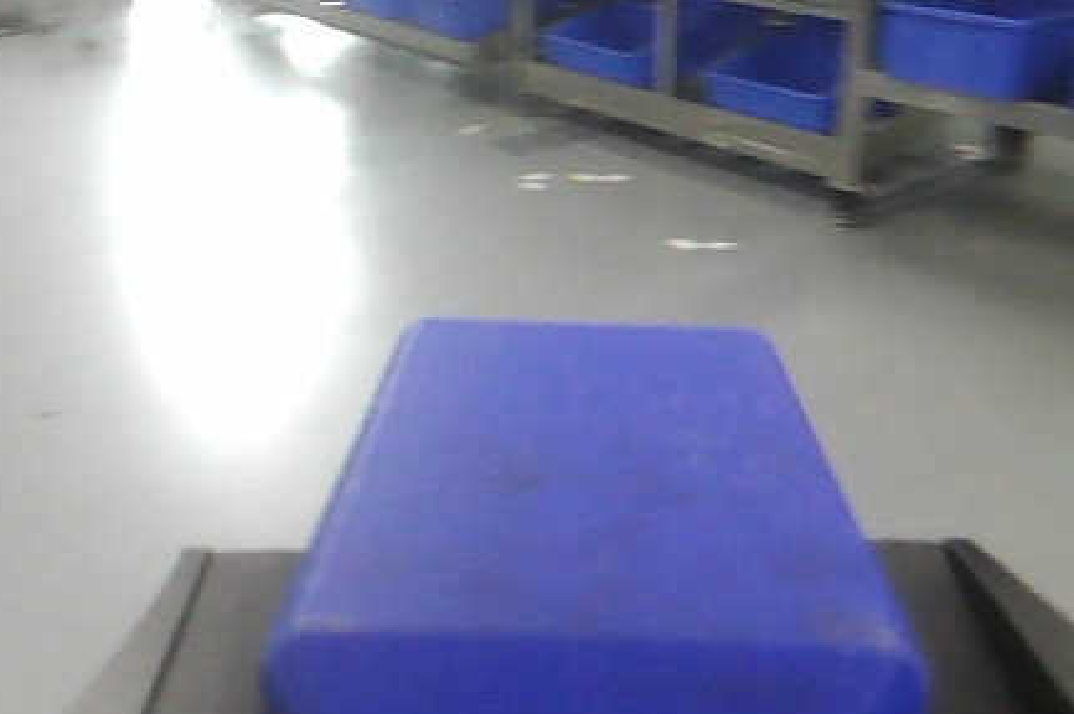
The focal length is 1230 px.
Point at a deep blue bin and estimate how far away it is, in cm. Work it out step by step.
Pixel: (596, 670)
Edges: (276, 625), (909, 625)
Span in pixels = 909 - 276 = 633 px
Physical span ≈ 4.1 cm
Depth = focal length * physical span / span in pixels = 1230 * 4.1 / 633 = 8.0 cm
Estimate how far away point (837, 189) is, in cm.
273.8
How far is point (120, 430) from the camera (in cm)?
213.3
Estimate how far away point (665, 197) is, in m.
2.928
